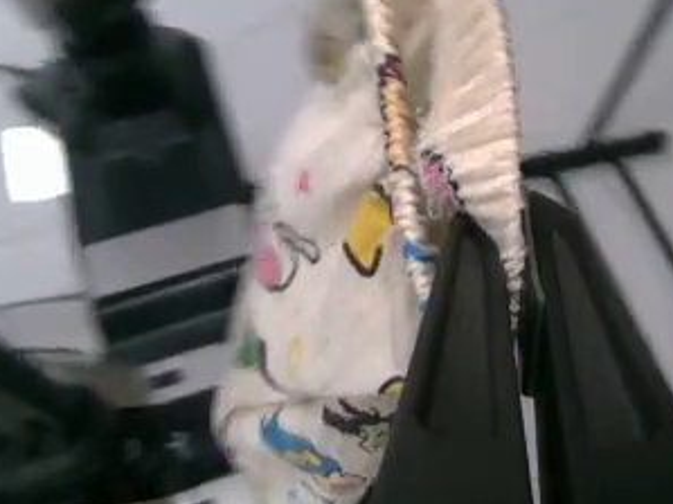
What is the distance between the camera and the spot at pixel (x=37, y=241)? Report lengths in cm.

113.1

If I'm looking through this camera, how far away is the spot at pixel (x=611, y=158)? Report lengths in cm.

134.8

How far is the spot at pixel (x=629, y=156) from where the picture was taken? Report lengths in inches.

53.4

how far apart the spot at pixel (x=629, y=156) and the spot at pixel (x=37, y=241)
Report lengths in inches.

40.8

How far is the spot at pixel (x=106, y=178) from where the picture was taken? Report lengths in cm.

65.7

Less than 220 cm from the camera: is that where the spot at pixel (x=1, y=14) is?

yes

